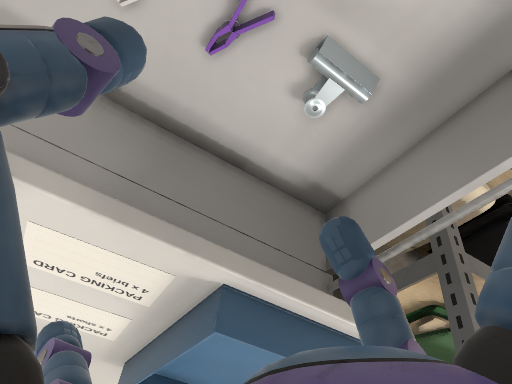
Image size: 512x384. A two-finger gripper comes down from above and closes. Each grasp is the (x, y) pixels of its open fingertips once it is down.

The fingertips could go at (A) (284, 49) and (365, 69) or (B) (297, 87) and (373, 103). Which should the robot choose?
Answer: B

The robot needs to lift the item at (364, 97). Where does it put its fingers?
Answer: [[301, 68], [375, 99]]

